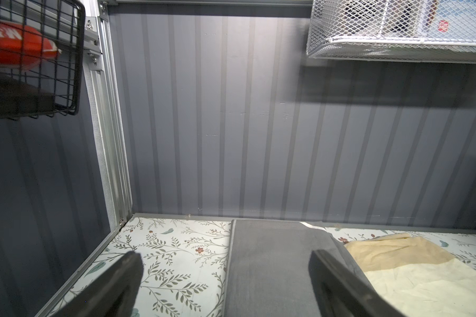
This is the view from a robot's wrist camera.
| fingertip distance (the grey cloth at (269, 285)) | 22.3 centimeters |
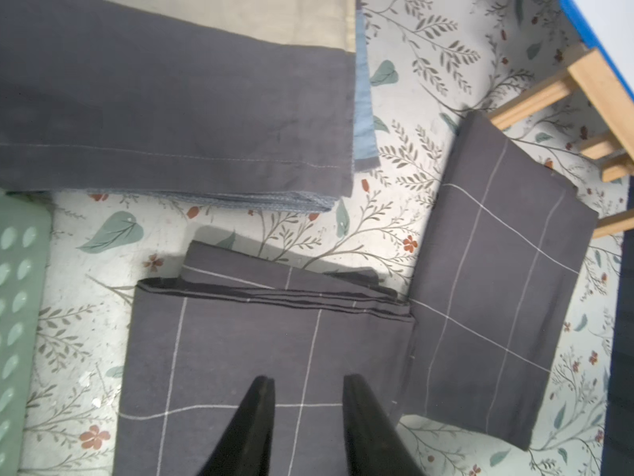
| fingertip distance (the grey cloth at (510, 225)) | 26.2 centimeters |
